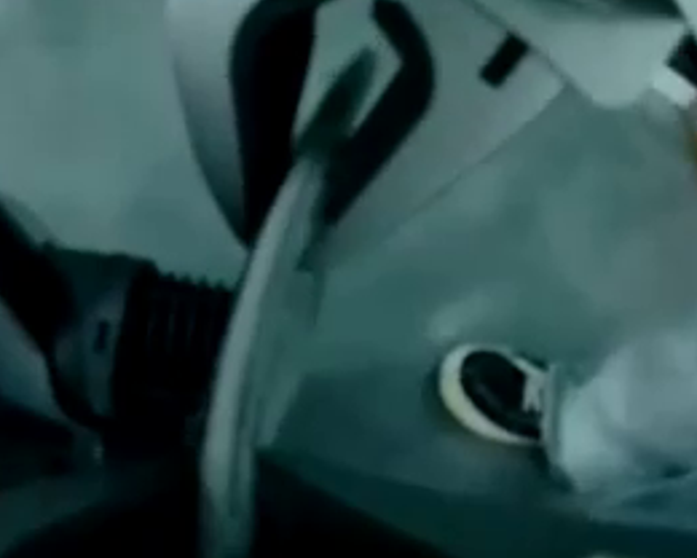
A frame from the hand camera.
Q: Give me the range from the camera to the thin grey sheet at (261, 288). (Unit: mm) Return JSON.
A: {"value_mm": 87}
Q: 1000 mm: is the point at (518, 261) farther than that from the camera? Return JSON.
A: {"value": false}
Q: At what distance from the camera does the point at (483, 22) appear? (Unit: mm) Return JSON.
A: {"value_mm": 95}
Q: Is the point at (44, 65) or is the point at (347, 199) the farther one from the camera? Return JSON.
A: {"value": "point at (44, 65)"}
